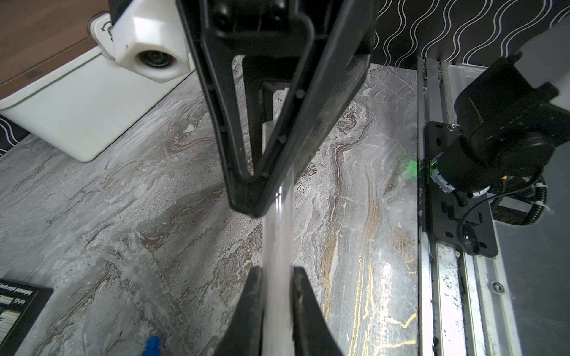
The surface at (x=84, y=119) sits 31 centimetres from the camera.
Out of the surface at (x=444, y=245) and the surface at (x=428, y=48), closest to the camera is the surface at (x=444, y=245).
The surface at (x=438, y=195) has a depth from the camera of 27 centimetres.
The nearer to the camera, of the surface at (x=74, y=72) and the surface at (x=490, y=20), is the surface at (x=74, y=72).
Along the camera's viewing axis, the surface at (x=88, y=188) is 31 centimetres out.
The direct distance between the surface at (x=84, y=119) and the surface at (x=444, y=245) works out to 54 centimetres.
